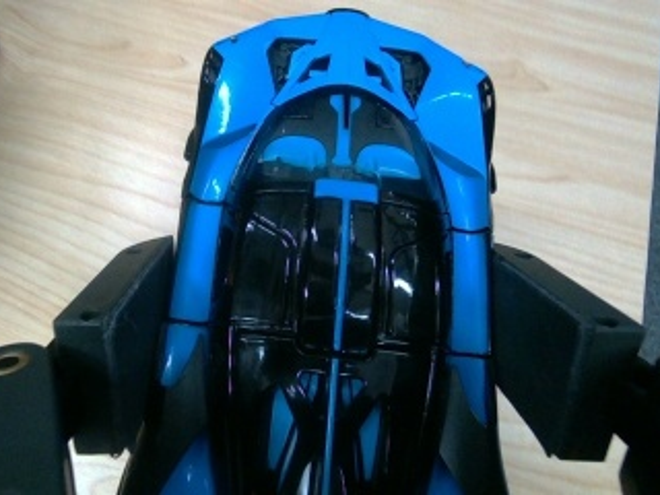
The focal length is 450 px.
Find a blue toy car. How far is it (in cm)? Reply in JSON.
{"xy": [326, 370], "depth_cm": 7.4}
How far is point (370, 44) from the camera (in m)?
0.09
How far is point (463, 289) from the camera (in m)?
0.08
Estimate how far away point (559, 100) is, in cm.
26.4
